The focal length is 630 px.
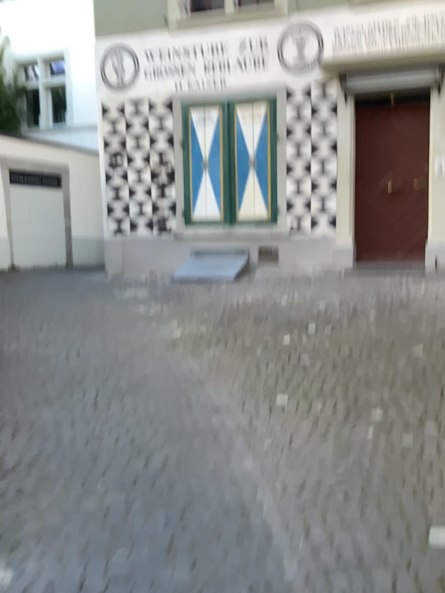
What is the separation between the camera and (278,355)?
4.90m

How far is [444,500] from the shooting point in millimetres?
2597

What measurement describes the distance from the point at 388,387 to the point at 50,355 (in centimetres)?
256

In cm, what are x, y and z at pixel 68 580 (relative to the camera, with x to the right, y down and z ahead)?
(-51, 94, 208)

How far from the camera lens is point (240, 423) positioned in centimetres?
357

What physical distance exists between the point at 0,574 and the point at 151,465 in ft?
3.26

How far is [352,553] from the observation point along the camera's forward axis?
2283 mm

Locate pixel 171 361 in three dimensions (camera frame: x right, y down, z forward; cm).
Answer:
(-39, 50, 484)

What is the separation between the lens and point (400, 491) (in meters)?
2.69

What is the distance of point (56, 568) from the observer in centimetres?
214

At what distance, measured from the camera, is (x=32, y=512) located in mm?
2512

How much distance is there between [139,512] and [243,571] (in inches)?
21.9

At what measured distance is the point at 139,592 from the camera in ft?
6.70

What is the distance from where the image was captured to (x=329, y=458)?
3052 mm

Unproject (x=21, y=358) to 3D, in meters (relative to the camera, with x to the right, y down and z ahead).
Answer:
(-1.53, 0.47, 4.77)
